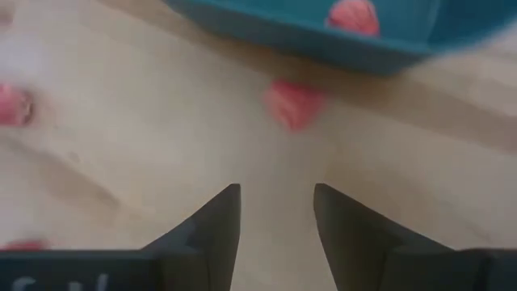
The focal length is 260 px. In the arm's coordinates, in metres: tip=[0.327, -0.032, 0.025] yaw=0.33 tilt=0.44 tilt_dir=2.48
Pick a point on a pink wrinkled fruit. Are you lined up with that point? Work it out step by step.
Pink wrinkled fruit: pixel (293, 99)
Spot straight below the gripper: (293, 180)
Offset right in the image ~ 0.000 m
Offset up in the image ~ 0.046 m
Image right, in the arm's axes = (cos(yaw), sin(yaw)) = (cos(0.33), sin(0.33)) = (0.946, 0.324)
Image up, in the arm's axes = (-sin(yaw), cos(yaw)) = (-0.324, 0.946)
Move = offset right * image right + offset up * image up = 0.000 * (0.946, 0.324) + 0.046 * (-0.324, 0.946) = (-0.015, 0.044) m
Goal = tip + move = (0.327, -0.032) + (-0.015, 0.044) = (0.312, 0.012) m
Length of the move = sqrt((-0.015)**2 + 0.044**2) = 0.046 m
Lined up (within 0.02 m)? 0.046 >= 0.02, so no
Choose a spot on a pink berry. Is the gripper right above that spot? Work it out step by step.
Pink berry: pixel (14, 100)
Spot straight below the gripper: (293, 180)
Offset right in the image ~ -0.184 m
Offset up in the image ~ 0.049 m
Image right, in the arm's axes = (cos(yaw), sin(yaw)) = (cos(0.33), sin(0.33)) = (0.946, 0.324)
Image up, in the arm's axes = (-sin(yaw), cos(yaw)) = (-0.324, 0.946)
Move = offset right * image right + offset up * image up = -0.184 * (0.946, 0.324) + 0.049 * (-0.324, 0.946) = (-0.190, -0.013) m
Goal = tip + move = (0.327, -0.032) + (-0.190, -0.013) = (0.137, -0.045) m
Length of the move = sqrt((-0.190)**2 + (-0.013)**2) = 0.190 m
Lined up (within 0.02 m)? 0.190 >= 0.02, so no
